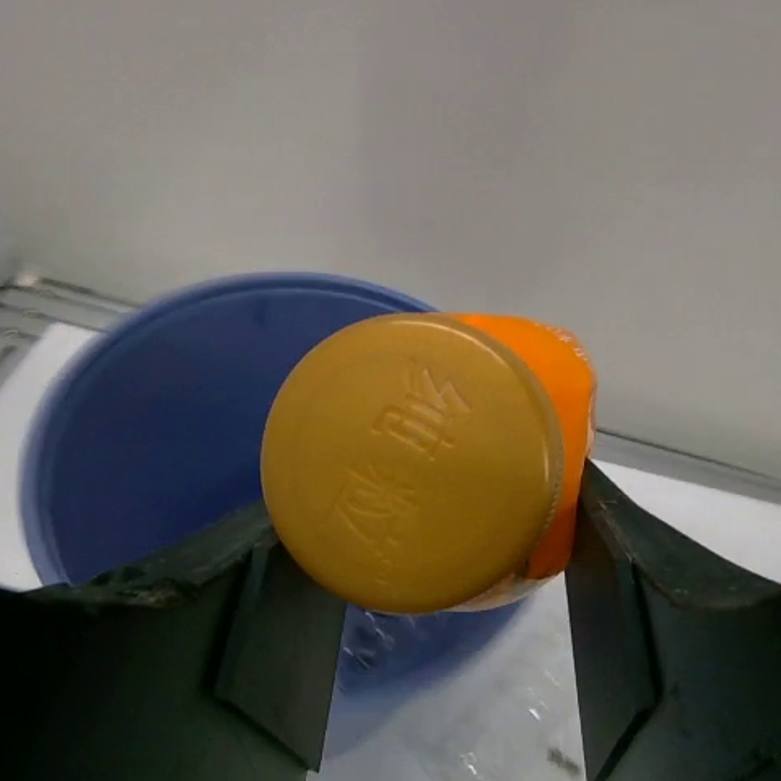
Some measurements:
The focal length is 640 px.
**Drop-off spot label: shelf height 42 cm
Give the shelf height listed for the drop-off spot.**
42 cm

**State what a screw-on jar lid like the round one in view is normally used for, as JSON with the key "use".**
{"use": "closing a container to keep its contents sealed inside"}

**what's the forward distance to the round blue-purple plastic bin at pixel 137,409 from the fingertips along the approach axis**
It's 12.8 cm.

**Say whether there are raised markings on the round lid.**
Yes, there are.

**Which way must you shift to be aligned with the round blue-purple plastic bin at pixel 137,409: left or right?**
Confirmed: left.

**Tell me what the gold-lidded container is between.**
The two dark gripper fingers

